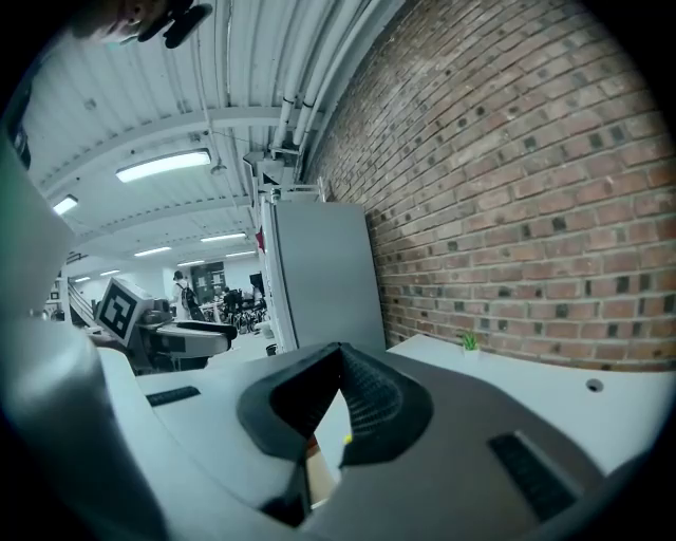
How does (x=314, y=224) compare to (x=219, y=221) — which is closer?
(x=314, y=224)

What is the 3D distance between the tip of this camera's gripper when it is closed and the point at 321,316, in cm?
65.3

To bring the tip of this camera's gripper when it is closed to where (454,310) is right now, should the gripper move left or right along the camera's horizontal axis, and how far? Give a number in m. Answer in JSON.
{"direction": "right", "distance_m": 0.458}

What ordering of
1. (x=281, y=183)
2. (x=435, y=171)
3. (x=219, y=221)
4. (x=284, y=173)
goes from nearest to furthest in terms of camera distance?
(x=435, y=171) < (x=284, y=173) < (x=281, y=183) < (x=219, y=221)

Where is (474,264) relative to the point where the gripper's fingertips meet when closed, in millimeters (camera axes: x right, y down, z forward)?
(469, -60, 345)

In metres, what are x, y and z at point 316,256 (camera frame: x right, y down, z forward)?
(-0.111, -0.050, 0.743)

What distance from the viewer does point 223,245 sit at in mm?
3319

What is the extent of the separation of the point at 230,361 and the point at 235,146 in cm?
303.6

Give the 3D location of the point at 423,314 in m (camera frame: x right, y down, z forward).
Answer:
(0.391, 0.224, 0.686)

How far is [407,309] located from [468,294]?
34.0 centimetres

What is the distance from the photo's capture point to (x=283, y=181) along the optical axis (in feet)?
6.718

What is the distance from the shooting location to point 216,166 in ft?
4.408

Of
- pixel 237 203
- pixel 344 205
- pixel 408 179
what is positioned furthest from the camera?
pixel 237 203

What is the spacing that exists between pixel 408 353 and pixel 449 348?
169mm

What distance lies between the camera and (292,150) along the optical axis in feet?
4.878

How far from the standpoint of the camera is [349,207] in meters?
0.843

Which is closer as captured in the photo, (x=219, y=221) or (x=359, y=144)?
(x=359, y=144)

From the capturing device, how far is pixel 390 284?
0.876 metres

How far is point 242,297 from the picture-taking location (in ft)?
11.940

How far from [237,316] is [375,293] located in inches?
155.48

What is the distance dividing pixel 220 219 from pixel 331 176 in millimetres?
3054

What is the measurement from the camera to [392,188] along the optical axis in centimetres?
73.9

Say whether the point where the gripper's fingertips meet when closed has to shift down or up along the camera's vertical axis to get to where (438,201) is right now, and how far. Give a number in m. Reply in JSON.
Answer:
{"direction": "up", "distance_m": 0.307}

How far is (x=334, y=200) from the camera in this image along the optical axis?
135.4 centimetres

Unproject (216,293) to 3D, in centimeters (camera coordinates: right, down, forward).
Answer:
(-310.9, 66.3, 338.7)

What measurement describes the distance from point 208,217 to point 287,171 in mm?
2319

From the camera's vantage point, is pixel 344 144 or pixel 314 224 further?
pixel 344 144
